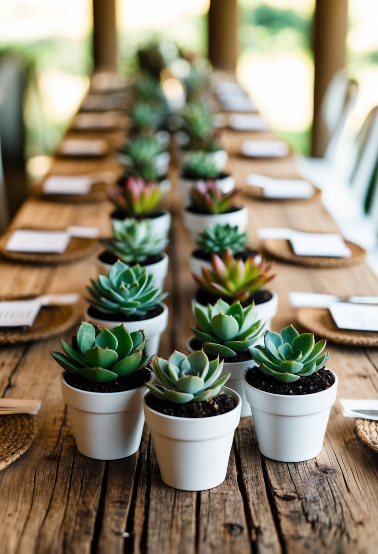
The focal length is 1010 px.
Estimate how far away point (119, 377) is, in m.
0.962
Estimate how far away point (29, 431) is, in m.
1.015
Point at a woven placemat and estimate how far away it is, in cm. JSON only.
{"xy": [313, 261], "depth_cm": 148.9}
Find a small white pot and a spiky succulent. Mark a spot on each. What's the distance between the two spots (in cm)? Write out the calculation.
Small white pot: at (193, 446), depth ≈ 90.4 cm
Spiky succulent: at (102, 353), depth ≈ 93.5 cm
Difference across the image ≈ 11.6 cm
Depth difference = 93.5 - 90.4 = 3.1 cm
Straight-line distance = √(difference across the image² + depth difference²) = √(11.6² + 3.1²) = 12.0 cm
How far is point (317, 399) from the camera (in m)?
0.940
